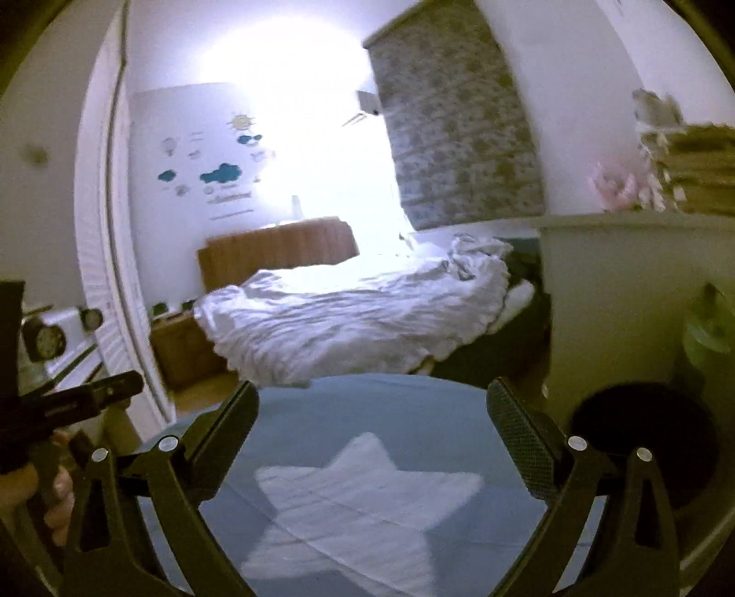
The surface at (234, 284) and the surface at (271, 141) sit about 152.9 centimeters from each other.
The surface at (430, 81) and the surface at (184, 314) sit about 267.3 centimeters from each other.
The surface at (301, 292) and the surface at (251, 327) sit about 66.1 centimeters from each other.
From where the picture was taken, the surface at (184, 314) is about 187.4 centimeters away.
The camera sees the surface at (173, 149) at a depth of 188.0 centimeters.
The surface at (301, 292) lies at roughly 197.5 centimeters from the camera.
